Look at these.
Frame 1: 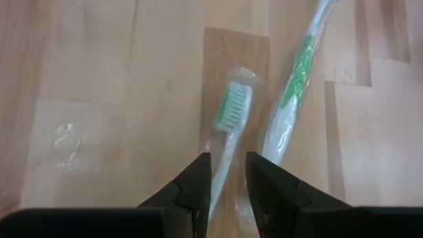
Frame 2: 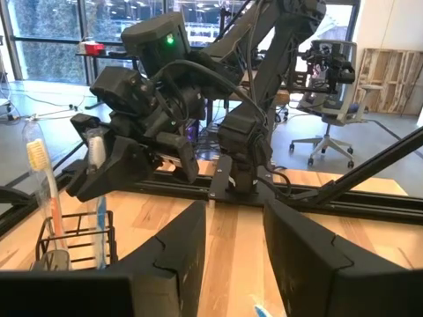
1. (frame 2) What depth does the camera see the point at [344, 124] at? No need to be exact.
about 2579 mm
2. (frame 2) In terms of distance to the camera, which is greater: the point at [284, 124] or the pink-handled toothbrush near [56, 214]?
the point at [284, 124]
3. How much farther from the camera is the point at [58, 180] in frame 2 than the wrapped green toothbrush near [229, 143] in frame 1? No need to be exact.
444 mm
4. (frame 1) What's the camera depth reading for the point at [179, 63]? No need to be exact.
about 137 mm
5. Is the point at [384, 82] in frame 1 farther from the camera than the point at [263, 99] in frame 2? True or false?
false
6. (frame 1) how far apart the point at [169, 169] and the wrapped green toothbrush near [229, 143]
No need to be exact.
about 39 mm
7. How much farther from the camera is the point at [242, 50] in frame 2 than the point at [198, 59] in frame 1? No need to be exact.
282 mm
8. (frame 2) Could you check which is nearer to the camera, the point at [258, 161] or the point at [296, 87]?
the point at [258, 161]
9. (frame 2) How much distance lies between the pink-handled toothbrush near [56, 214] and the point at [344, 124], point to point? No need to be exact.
about 2678 mm
